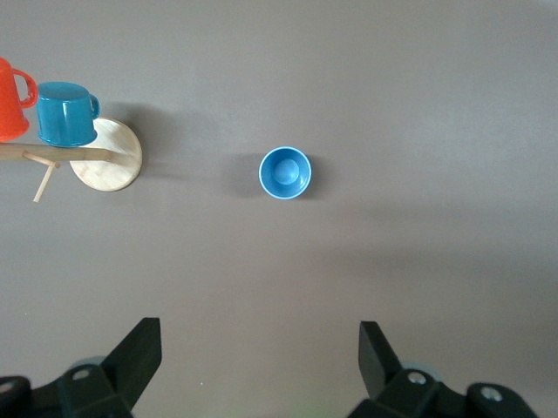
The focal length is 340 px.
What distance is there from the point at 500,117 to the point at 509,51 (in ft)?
0.349

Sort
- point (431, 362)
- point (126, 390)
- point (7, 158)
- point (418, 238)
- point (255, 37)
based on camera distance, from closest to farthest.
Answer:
point (126, 390) < point (7, 158) < point (255, 37) < point (418, 238) < point (431, 362)

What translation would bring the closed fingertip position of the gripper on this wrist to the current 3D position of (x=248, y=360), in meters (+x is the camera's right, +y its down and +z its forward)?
(-0.056, 0.231, 0.501)

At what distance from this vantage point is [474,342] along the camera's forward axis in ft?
2.130

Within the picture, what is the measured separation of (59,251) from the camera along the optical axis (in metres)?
0.637

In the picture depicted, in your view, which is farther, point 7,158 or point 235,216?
point 235,216

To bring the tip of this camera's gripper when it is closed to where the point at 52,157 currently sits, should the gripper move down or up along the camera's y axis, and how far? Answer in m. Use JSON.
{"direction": "up", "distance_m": 0.136}

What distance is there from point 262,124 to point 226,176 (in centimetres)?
11.3

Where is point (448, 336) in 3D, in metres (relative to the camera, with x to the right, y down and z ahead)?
(0.322, 0.240, 0.648)

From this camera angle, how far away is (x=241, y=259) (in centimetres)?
63.1

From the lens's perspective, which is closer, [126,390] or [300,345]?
[126,390]

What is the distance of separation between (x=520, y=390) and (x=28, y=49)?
1.113 meters

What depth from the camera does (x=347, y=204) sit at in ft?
2.004

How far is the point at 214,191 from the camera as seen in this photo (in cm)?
61.2

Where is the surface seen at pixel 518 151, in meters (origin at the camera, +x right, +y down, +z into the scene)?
(0.416, -0.109, 0.589)

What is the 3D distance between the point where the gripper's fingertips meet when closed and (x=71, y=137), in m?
0.436

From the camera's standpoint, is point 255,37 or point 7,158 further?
point 255,37

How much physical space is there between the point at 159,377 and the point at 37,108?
20.92 inches

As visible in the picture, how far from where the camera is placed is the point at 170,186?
0.612m

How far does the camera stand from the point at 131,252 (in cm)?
63.4

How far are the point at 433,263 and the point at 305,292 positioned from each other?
0.244 m

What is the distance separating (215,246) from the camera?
62.8cm

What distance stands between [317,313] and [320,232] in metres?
0.161

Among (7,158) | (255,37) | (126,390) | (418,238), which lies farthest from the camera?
(418,238)

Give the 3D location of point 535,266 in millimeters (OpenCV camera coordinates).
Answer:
(473, 99, 623)

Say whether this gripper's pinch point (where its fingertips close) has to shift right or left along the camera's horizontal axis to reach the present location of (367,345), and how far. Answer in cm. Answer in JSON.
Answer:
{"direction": "right", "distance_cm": 4.5}

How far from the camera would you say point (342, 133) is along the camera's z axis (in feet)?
1.938
